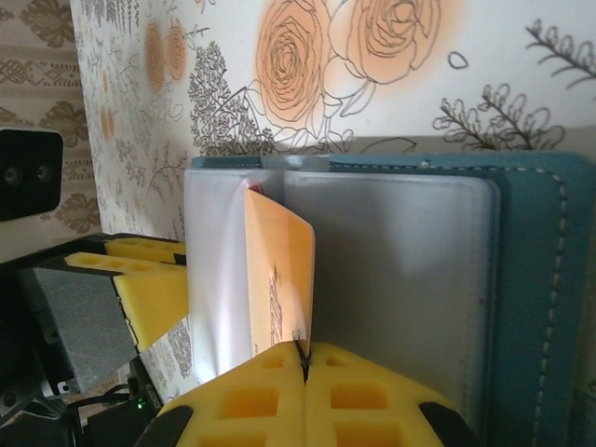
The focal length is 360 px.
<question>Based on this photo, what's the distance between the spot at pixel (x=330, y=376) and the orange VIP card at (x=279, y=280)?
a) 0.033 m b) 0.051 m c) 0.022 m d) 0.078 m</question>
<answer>a</answer>
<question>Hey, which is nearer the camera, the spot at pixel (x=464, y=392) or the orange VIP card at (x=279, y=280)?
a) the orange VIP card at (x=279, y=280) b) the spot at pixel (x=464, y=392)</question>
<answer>b</answer>
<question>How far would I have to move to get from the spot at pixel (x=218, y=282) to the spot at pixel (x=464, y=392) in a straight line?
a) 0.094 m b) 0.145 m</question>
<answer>a</answer>
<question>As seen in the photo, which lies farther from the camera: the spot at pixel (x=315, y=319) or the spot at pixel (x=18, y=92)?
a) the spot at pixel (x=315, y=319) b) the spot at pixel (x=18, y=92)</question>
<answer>b</answer>
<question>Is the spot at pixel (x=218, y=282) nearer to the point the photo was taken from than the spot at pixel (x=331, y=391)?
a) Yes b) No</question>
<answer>b</answer>
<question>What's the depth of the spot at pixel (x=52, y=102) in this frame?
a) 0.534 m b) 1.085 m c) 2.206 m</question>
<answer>a</answer>
